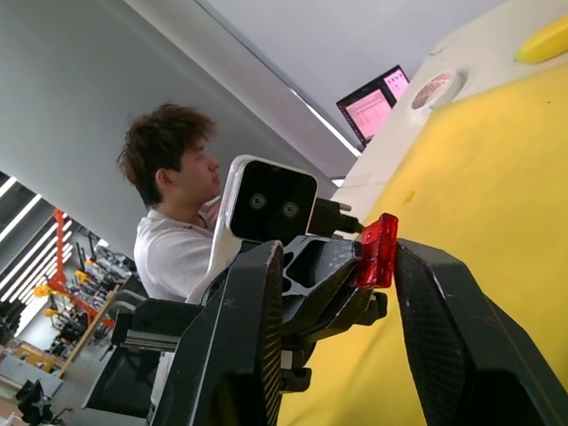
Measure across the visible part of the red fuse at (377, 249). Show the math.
Physical size ≈ 1.9 cm
Endpoints: (373, 287), (382, 214)
Apparent size = √((382 - 373)² + (287 - 214)²) = 74 px
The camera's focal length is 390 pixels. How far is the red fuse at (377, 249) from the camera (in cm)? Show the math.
Depth = focal length · physical size / apparent size = 390 · 1.9 / 74 = 10.0 cm
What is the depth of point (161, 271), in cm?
84.9
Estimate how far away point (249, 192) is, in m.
0.213
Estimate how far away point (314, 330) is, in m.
0.115
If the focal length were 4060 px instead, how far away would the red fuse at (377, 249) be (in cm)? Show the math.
Depth = focal length · physical size / apparent size = 4060 · 1.9 / 74 = 104.2 cm
